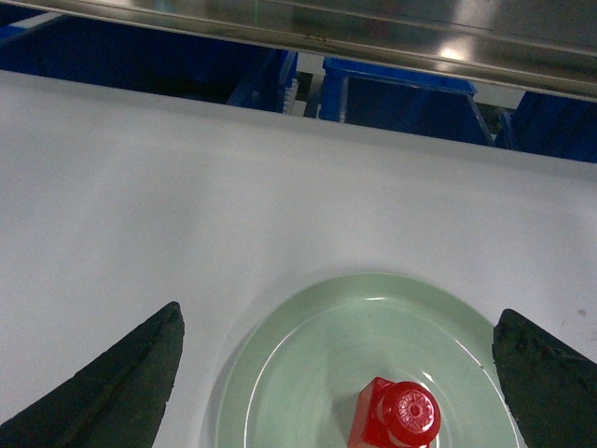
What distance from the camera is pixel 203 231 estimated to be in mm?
270

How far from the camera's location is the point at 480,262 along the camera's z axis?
27.7cm

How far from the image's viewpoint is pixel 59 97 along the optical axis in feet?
1.124

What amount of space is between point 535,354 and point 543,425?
0.015 m

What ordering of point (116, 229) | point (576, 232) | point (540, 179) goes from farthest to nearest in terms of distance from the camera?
point (540, 179) → point (576, 232) → point (116, 229)

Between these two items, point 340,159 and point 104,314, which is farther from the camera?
point 340,159

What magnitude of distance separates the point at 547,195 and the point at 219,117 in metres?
0.303

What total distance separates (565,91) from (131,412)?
0.342 meters

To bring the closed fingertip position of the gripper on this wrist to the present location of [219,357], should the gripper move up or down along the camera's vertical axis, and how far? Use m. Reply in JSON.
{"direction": "down", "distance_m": 0.050}

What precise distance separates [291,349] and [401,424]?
8.1 centimetres

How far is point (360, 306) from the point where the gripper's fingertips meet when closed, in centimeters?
14.3

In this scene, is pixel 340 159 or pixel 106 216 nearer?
pixel 106 216

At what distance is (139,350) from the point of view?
7.8 cm

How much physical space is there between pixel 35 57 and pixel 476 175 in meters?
0.611

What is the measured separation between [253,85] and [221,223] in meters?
0.298

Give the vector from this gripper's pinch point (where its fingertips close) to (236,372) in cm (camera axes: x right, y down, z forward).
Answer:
(-4.7, 5.5, 10.2)

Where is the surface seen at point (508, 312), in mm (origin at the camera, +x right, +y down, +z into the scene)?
(52, 21, 96)

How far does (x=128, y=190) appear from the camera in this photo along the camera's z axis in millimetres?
286

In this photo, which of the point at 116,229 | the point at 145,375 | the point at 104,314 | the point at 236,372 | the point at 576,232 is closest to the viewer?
the point at 145,375

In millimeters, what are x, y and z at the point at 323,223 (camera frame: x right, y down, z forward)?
(13, -5, 284)

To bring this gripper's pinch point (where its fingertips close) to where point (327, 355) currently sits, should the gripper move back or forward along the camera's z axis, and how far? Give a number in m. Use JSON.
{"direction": "forward", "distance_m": 0.119}

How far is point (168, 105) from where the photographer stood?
13.83 inches

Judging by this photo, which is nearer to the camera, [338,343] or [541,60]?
[338,343]

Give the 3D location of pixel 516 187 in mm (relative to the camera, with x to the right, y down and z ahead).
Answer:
(186, -38, 333)

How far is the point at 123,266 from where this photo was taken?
0.811ft

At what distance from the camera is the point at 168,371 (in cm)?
8.9

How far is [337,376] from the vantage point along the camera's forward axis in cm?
21.4
